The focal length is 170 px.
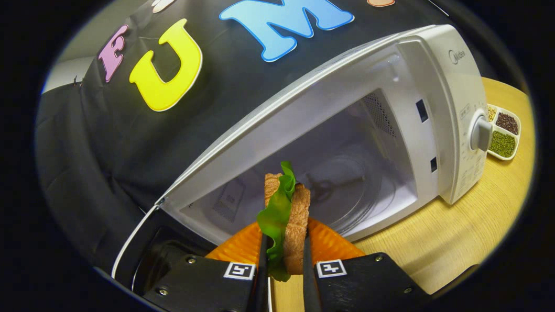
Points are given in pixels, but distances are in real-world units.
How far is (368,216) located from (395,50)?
22.1 cm

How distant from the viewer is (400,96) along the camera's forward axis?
97 mm

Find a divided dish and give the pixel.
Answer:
[503,134]

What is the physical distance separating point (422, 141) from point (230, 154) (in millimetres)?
175

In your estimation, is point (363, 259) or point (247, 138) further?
point (247, 138)

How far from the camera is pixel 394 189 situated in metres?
0.192

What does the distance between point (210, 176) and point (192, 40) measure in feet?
1.611

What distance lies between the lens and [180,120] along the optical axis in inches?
17.76

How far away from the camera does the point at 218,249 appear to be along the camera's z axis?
85 millimetres

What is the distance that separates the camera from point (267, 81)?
399 mm

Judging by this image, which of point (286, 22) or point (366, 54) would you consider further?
point (286, 22)

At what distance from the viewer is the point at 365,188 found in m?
0.233

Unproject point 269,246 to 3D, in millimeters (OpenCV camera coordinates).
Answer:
(-6, 69, 98)

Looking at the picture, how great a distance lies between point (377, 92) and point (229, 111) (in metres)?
0.398

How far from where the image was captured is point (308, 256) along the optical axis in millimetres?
80

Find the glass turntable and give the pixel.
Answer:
(348, 187)

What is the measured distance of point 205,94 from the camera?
41.6cm

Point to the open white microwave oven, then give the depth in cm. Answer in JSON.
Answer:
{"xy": [417, 113], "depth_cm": 10.2}

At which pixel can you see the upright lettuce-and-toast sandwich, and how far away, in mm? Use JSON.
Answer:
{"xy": [286, 212], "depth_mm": 118}

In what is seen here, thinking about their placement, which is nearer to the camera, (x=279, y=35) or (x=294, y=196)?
(x=294, y=196)

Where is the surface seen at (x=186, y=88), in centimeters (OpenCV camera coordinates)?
(-26.6, -21.8, 39.9)
